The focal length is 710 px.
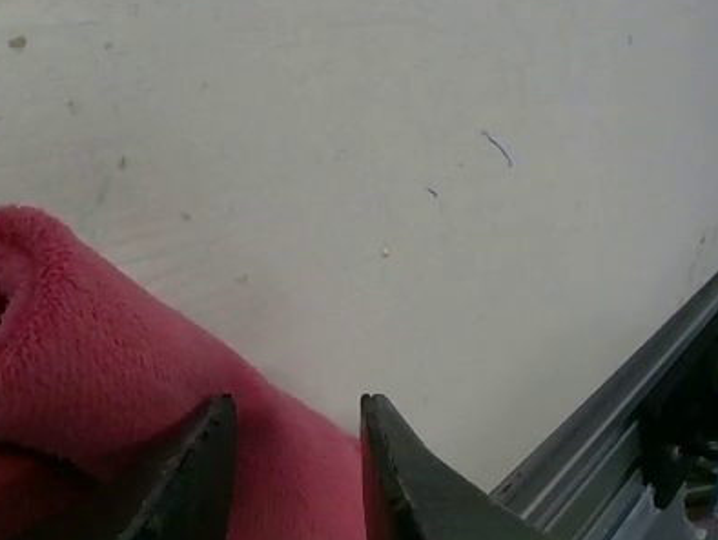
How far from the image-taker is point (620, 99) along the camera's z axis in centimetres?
35.3

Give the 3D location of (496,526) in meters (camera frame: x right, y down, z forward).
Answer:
(0.016, 0.029, 0.081)

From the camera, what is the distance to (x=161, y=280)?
16.6cm

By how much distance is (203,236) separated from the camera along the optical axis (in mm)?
175

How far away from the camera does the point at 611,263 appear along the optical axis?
1.176 feet

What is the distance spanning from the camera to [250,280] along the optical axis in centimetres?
18.7

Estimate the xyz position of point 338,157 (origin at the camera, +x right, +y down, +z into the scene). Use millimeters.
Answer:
(-6, -33, 208)

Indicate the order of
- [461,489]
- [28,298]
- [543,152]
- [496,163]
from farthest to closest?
[543,152]
[496,163]
[28,298]
[461,489]

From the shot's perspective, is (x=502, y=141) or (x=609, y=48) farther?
(x=609, y=48)

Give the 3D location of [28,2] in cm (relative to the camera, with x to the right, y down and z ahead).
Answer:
(-6.6, -5.3, 13.9)

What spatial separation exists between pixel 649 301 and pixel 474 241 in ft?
0.604

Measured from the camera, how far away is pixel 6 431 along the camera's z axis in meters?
0.111

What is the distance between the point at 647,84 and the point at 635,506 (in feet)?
0.753

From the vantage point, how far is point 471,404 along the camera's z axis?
0.889 feet

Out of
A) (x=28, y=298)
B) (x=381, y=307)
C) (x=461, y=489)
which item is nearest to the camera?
(x=461, y=489)

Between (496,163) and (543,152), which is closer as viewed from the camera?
(496,163)

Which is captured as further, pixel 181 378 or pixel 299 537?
pixel 299 537

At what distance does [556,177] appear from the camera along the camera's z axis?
30.8cm

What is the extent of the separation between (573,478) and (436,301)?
0.142m

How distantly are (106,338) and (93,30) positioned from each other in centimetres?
7.1

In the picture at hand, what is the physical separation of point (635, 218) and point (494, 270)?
13.8cm

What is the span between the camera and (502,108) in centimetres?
27.2
